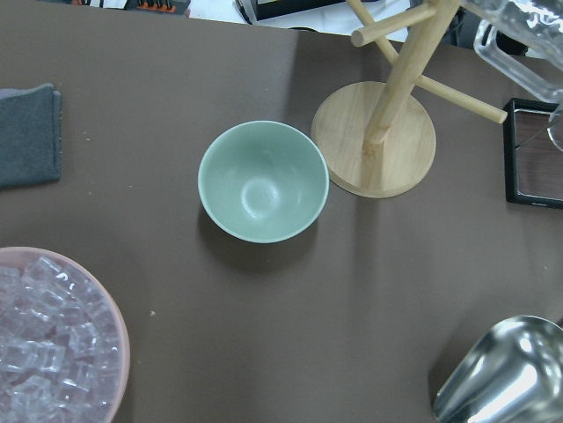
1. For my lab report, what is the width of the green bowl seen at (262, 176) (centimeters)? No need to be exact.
13
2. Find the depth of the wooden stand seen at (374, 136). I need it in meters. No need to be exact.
0.46
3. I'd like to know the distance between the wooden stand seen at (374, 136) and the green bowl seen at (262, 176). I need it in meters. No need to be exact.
0.14
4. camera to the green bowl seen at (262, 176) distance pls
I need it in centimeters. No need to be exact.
47
